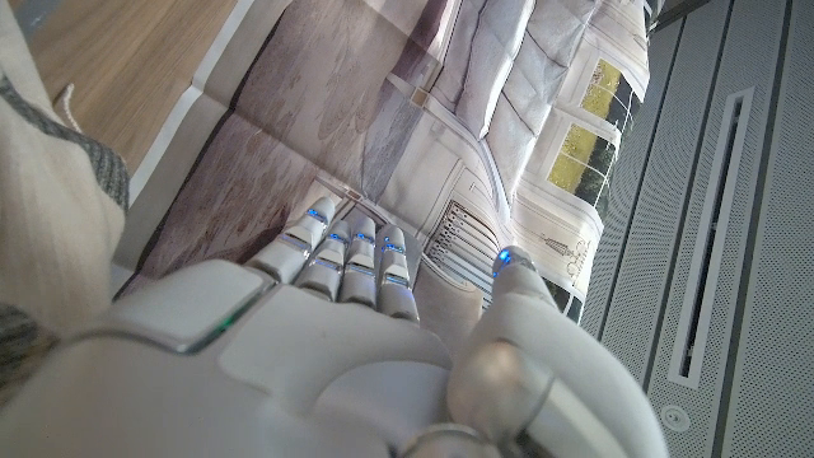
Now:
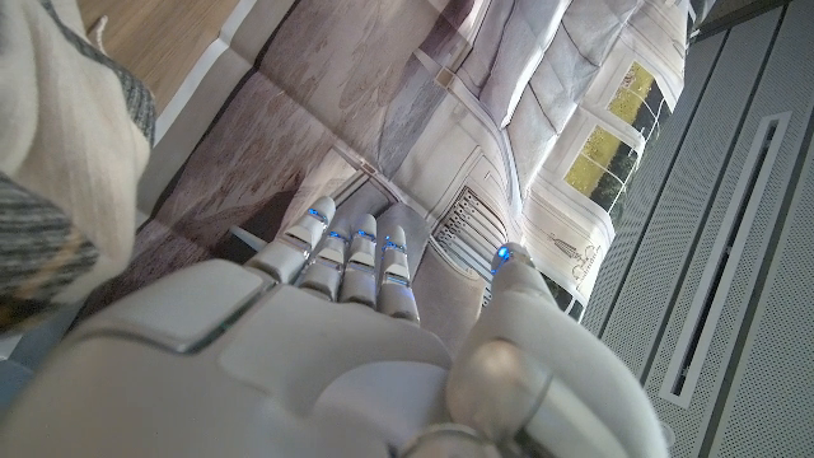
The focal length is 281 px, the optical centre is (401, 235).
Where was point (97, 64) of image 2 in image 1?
[62, 141]
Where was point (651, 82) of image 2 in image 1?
[619, 76]
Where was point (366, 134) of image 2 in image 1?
[348, 161]
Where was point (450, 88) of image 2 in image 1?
[426, 107]
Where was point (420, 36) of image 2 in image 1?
[391, 60]
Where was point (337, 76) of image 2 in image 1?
[313, 109]
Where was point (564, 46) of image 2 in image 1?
[531, 52]
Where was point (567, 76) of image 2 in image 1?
[539, 80]
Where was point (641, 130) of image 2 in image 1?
[615, 123]
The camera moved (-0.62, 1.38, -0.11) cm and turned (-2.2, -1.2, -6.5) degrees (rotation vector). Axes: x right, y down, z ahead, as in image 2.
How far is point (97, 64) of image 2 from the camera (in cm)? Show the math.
Match in image 1: (62, 141)
Lens distortion: small, but non-square pixels can throw off triangulation
Depth by eye ≈ 15.4 cm
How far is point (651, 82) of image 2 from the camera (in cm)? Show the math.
Match in image 1: (619, 76)
Lens distortion: small, but non-square pixels can throw off triangulation
Depth by eye ≈ 68.5 cm
